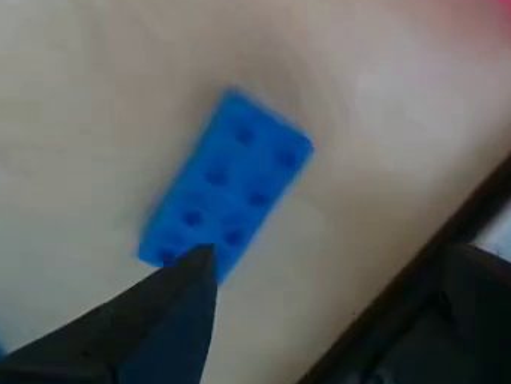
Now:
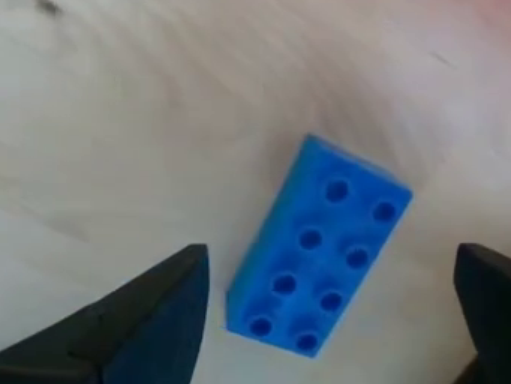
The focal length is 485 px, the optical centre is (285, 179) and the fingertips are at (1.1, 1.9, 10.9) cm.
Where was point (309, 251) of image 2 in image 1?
[217, 188]
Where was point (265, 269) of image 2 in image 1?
[178, 205]
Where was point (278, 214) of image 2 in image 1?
[199, 157]
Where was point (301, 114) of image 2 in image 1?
[223, 66]
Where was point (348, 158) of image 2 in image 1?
[265, 110]
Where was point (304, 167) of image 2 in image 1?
[222, 113]
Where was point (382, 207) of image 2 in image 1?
[287, 156]
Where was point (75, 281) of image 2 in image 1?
[1, 209]
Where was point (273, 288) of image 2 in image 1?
[180, 220]
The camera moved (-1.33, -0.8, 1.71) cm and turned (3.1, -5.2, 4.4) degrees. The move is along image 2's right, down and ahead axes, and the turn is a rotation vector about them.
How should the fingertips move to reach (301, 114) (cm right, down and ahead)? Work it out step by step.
Match in image 1: (223, 66)
Lens distortion: small
Corrected for the turn = (223, 66) rotated by (-3.1, 5.2, -4.4) degrees = (260, 97)
Disparity in x = 260 - 301 = -41 px
Pixels from centre = 260 - 285 = -25 px
Depth = (focal length × move right - pixels from centre × move ahead) / disparity = (485 × (-1.33) - (-25) × 1.71) / (-41) = (-645.05 - (-42.75)) / (-41) = -602.3 / (-41) = 14.7 cm
Right of the camera = (x - centre x) × depth / focal length = (301 - 285) × 14.7 / 485 = 0.5 cm
Down from the camera = (y - centre y) × depth / focal length = (114 - 179) × 14.7 / 485 = -2.0 cm
From the fingertips = (right, down, depth) - fingertips = (0.5, -2.0, 14.7) - (1.1, 1.9, 10.9) = (-0.6, -3.9, 3.8) cm
Would closing now pinch that exact spot? no
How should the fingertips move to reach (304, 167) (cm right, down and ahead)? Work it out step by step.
Match in image 1: (222, 113)
Lens distortion: small
Corrected for the turn = (222, 113) rotated by (-3.1, 5.2, -4.4) degrees = (263, 143)
Disparity in x = 263 - 304 = -41 px
Pixels from centre = 263 - 285 = -22 px
Depth = (focal length × move right - pixels from centre × move ahead) / disparity = (485 × (-1.33) - (-22) × 1.71) / (-41) = (-645.05 - (-37.62)) / (-41) = -607.43 / (-41) = 14.8 cm
Right of the camera = (x - centre x) × depth / focal length = (304 - 285) × 14.8 / 485 = 0.6 cm
Down from the camera = (y - centre y) × depth / focal length = (167 - 179) × 14.8 / 485 = -0.4 cm
From the fingertips = (right, down, depth) - fingertips = (0.6, -0.4, 14.8) - (1.1, 1.9, 10.9) = (-0.5, -2.3, 3.9) cm
Would closing now pinch that exact spot? no
